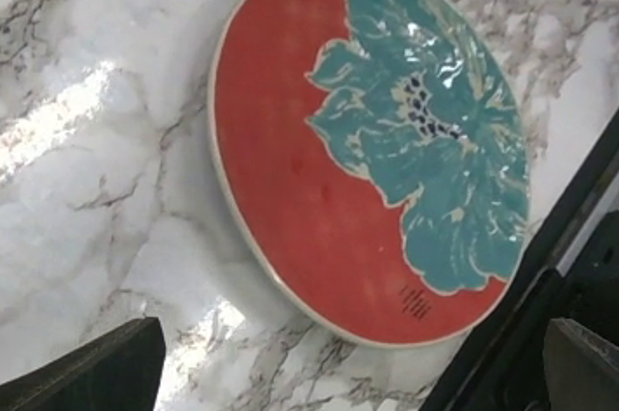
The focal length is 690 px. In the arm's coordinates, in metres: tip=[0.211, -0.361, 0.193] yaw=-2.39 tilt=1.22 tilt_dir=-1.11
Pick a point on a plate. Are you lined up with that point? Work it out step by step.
Plate: at (370, 154)
Where the gripper would land if lowered straight down: (109, 375)
Error right in the picture ~ 0.122 m
Error up in the picture ~ 0.124 m
Picture right, in the arm's axes = (cos(yaw), sin(yaw)) = (cos(-2.39), sin(-2.39)) = (-0.731, -0.683)
Picture up, in the arm's axes = (-sin(yaw), cos(yaw)) = (0.683, -0.731)
Move = error right * picture right + error up * picture up = 0.122 * (-0.731, -0.683) + 0.124 * (0.683, -0.731) = (-0.004, -0.174) m
Goal = tip + move = (0.211, -0.361) + (-0.004, -0.174) = (0.207, -0.535) m
Length of the move = sqrt((-0.004)**2 + (-0.174)**2) = 0.174 m
Lined up (within 0.02 m)? 0.174 >= 0.02, so no
